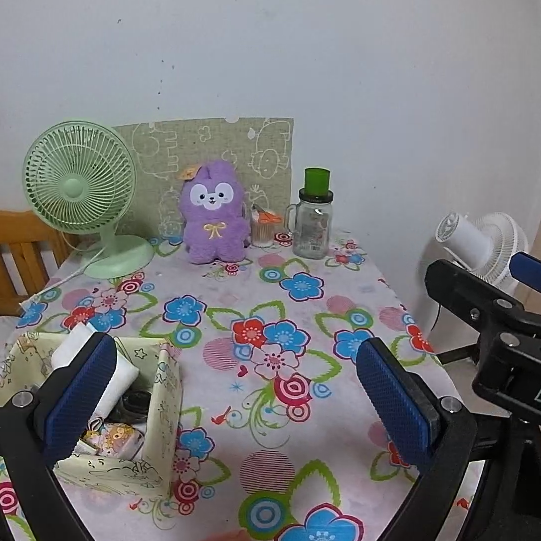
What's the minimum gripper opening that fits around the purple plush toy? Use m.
0.130 m
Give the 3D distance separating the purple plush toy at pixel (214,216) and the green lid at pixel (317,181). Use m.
0.220 m
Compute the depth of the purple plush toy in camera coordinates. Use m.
0.622 m
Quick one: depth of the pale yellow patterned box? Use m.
0.188 m
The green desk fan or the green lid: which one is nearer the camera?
the green desk fan
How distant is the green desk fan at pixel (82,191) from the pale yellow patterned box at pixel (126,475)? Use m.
0.433 m
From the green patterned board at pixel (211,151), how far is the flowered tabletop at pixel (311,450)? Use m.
0.614 m
